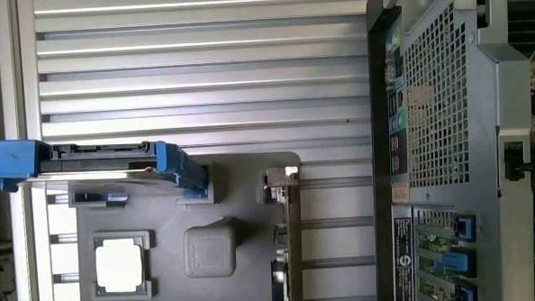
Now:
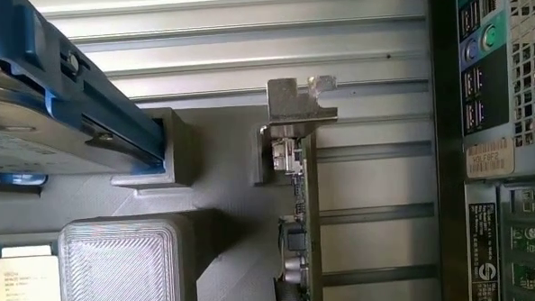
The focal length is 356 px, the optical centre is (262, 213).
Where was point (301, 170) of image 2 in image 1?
[285, 202]
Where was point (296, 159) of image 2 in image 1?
[283, 195]
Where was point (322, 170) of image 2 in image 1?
[303, 194]
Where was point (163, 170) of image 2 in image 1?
[206, 195]
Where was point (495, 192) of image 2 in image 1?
[411, 210]
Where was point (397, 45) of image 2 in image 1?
[351, 114]
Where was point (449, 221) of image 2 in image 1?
[381, 228]
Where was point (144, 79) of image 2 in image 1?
[189, 134]
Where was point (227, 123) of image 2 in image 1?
[242, 163]
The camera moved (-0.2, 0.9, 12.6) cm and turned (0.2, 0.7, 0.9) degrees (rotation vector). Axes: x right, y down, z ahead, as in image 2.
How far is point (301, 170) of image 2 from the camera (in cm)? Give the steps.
Match in image 1: (285, 202)
Lens distortion: small
With the camera's turn undone = (285, 202) rotated by (-0.2, -0.7, -0.9) degrees = (280, 203)
Shift in y = 203 - 170 = 33 px
Pixels from centre = 203 - 213 = -10 px
Depth = (focal length * move down - pixels from centre * move ahead) / shift = (356 * 0.9 - (-10) * 12.6) / 33 = (320.4 - (-126)) / 33 = 446.4 / 33 = 13.5 cm
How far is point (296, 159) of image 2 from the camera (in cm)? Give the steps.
Match in image 1: (283, 195)
Lens distortion: small
With the camera's turn undone = (283, 195) rotated by (-0.2, -0.7, -0.9) degrees = (278, 196)
Shift in y = 196 - 159 = 37 px
Pixels from centre = 196 - 213 = -17 px
Depth = (focal length * move down - pixels from centre * move ahead) / shift = (356 * 0.9 - (-17) * 12.6) / 37 = (320.4 - (-214.2)) / 37 = 534.6 / 37 = 14.4 cm
